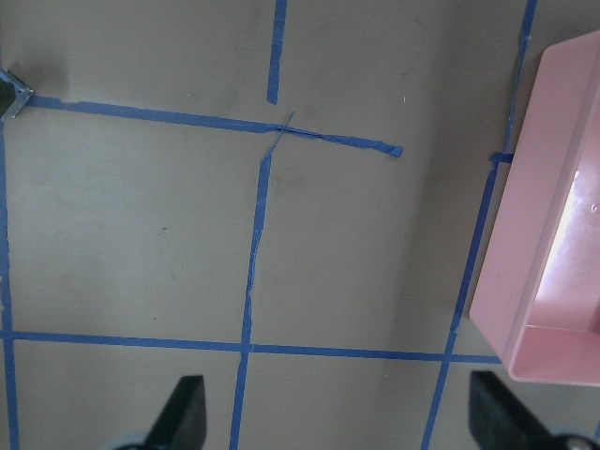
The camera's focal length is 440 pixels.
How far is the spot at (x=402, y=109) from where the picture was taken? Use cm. 42.7 centimeters
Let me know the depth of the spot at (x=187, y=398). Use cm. 12.9 centimeters
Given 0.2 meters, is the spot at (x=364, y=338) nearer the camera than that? No
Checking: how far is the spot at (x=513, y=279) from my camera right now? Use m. 0.418 meters
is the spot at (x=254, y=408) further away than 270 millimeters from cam Yes
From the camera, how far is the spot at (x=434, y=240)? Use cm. 46.9 centimeters
